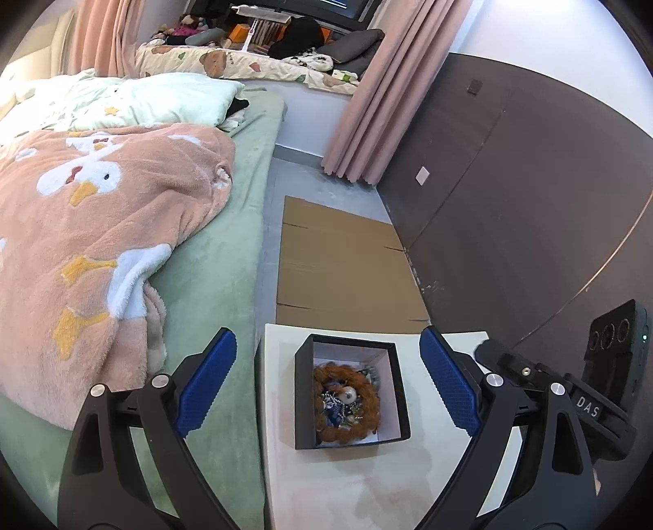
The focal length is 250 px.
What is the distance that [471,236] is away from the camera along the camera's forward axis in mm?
951

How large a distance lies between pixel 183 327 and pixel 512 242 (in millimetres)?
1000

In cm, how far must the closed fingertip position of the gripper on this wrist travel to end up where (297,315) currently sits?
76.6

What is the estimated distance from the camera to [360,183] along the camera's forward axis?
1819mm

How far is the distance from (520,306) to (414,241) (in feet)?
2.428

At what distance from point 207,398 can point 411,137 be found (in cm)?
177.4

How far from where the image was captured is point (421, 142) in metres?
1.367

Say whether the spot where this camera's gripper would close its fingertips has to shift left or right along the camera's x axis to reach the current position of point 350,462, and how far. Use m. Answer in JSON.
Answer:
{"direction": "right", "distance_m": 0.027}

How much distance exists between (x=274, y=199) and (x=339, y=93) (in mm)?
824

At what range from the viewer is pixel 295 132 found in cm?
153.1

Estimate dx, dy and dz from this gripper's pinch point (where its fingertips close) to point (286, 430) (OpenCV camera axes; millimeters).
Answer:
(-43, 146, 91)

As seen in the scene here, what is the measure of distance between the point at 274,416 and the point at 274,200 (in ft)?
3.899

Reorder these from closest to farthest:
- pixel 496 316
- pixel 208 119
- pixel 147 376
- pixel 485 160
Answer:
pixel 147 376 < pixel 208 119 < pixel 496 316 < pixel 485 160

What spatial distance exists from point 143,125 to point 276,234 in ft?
2.470

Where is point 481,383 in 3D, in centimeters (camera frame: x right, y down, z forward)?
(5.5, 4.3, 6.9)

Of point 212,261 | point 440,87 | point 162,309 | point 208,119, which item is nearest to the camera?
point 162,309

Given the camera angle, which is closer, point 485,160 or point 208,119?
point 208,119

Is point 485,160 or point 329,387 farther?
point 485,160

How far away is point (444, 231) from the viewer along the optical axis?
1118mm

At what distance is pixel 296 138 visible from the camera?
5.144 feet

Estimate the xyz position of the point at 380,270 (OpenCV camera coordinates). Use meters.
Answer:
(0.265, 0.046, 1.208)

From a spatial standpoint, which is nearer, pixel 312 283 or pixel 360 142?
pixel 312 283

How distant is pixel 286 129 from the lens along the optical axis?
4.941 feet

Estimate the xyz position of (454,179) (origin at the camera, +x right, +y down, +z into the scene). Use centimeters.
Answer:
(63.3, -40.8, 108.3)

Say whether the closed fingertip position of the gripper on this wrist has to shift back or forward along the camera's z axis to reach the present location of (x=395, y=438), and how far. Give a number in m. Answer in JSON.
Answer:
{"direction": "forward", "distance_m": 0.065}

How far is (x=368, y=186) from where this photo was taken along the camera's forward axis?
1.845 metres

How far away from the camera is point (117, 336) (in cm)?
16.8
